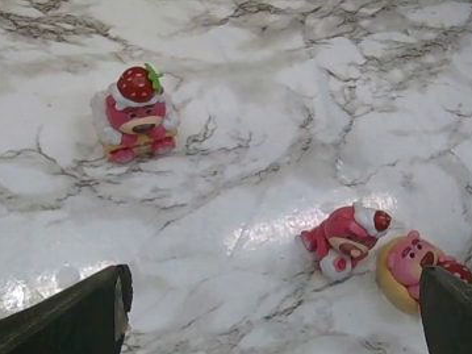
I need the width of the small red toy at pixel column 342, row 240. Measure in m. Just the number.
0.037
